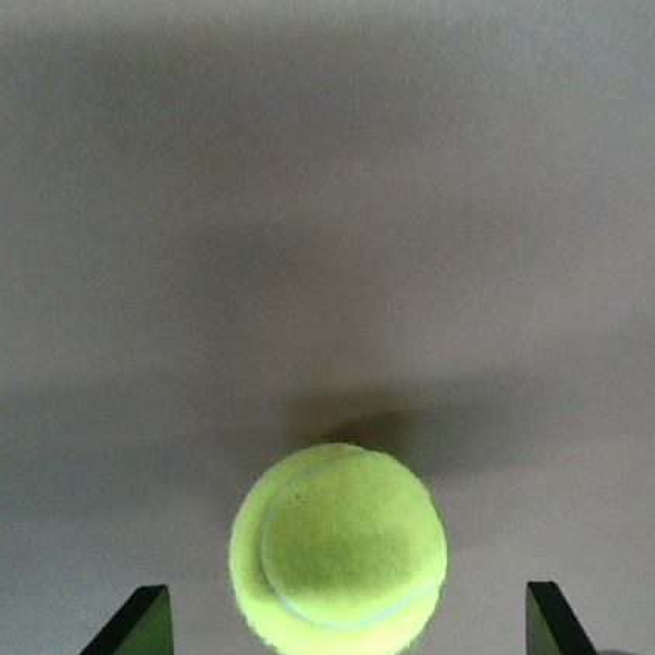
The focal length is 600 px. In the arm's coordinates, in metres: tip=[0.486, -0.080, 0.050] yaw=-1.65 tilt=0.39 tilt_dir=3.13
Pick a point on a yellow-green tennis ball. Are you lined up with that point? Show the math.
Yellow-green tennis ball: pixel (339, 547)
Spot straight below the gripper: (349, 593)
Gap right in the image ≈ -0.002 m
Gap up in the image ≈ 0.014 m
Image right, in the arm's axes = (cos(yaw), sin(yaw)) = (cos(-1.65), sin(-1.65)) = (-0.079, -0.997)
Image up, in the arm's axes = (-sin(yaw), cos(yaw)) = (0.997, -0.079)
Move = gap right * image right + gap up * image up = -0.002 * (-0.079, -0.997) + 0.014 * (0.997, -0.079) = (0.014, 0.001) m
Goal = tip + move = (0.486, -0.080) + (0.014, 0.001) = (0.500, -0.079) m
Length of the move = sqrt(0.014^2 + 0.001^2) = 0.014 m
Lined up (within 0.02 m)? 0.014 < 0.02, so yes
